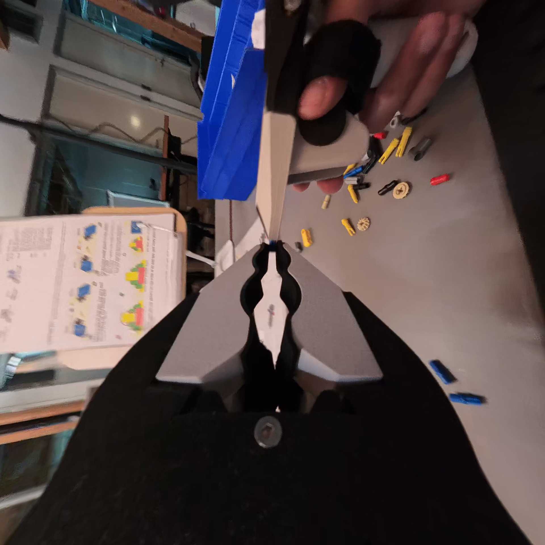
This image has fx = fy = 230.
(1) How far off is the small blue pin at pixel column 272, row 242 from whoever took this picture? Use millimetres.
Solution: 138mm
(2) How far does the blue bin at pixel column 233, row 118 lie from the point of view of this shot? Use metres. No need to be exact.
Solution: 0.31m
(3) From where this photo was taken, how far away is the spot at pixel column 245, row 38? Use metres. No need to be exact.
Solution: 0.39m
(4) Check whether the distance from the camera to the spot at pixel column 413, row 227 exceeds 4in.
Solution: yes
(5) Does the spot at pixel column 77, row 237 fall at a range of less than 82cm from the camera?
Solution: yes
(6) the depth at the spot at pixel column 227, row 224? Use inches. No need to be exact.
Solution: 25in
